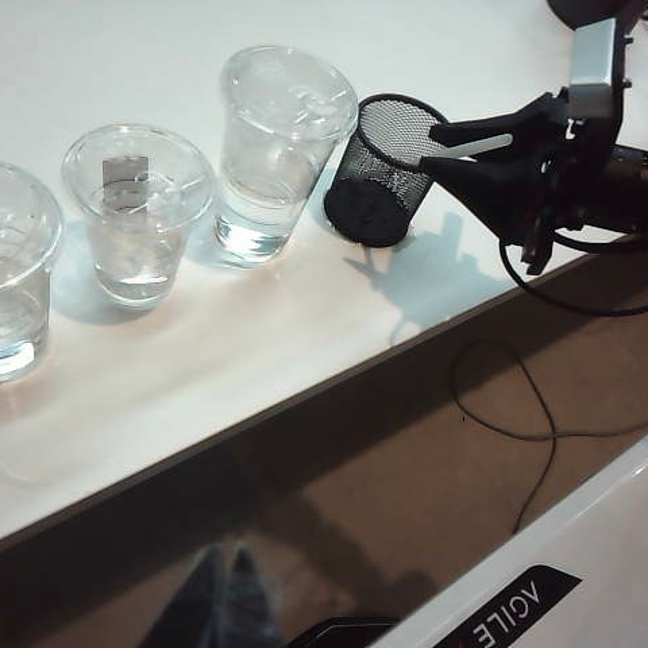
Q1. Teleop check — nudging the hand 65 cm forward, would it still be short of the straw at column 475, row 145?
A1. No.

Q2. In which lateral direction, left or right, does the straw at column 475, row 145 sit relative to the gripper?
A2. Right.

